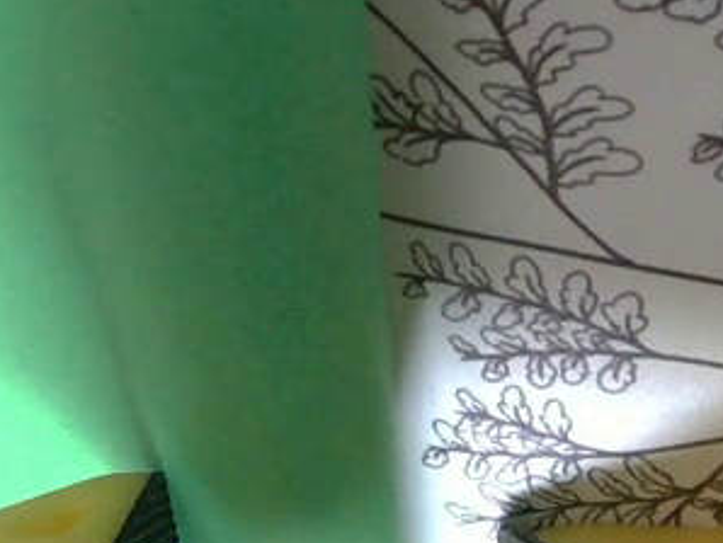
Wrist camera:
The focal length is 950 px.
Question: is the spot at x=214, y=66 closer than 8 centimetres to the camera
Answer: yep

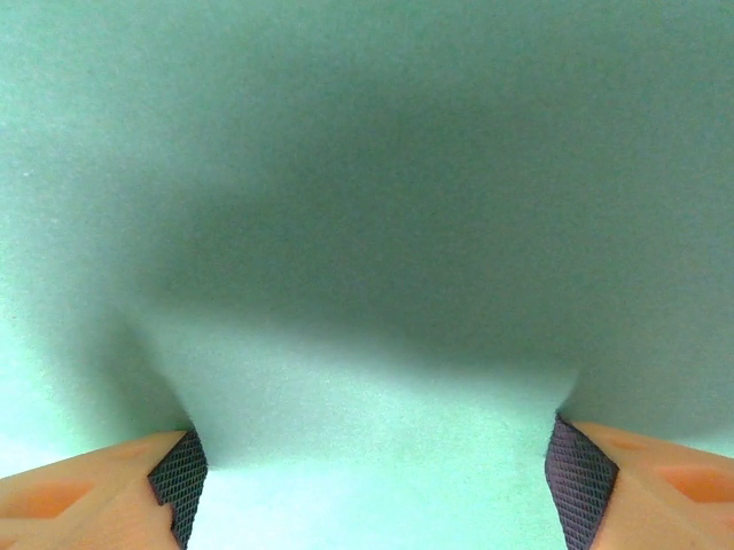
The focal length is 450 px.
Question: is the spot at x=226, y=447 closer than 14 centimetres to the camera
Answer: yep

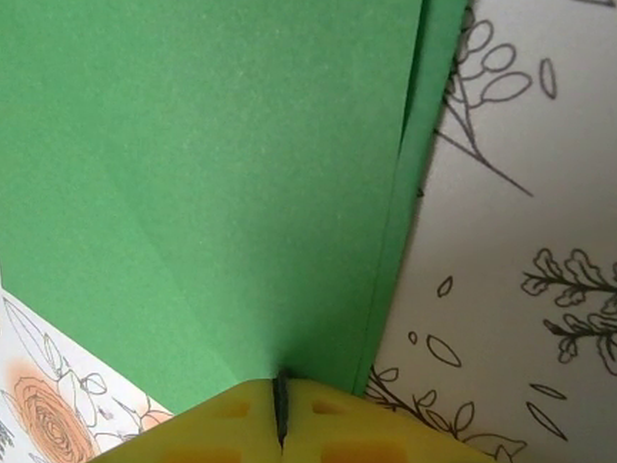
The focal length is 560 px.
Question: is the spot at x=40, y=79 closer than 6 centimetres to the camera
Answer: nope

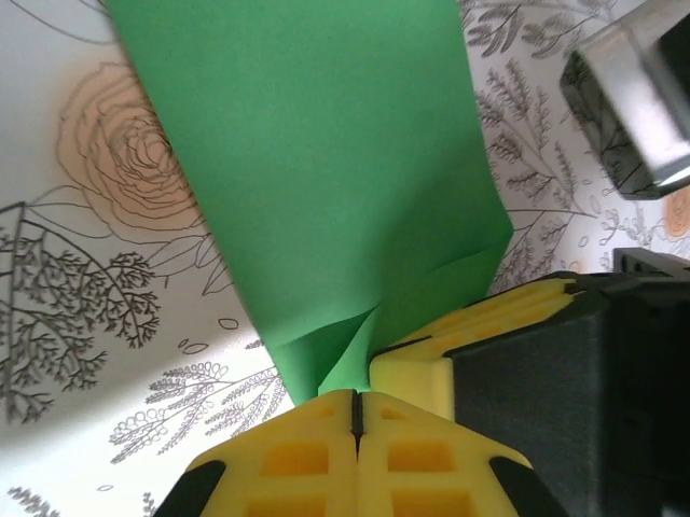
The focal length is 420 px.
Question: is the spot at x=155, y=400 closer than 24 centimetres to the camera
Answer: yep

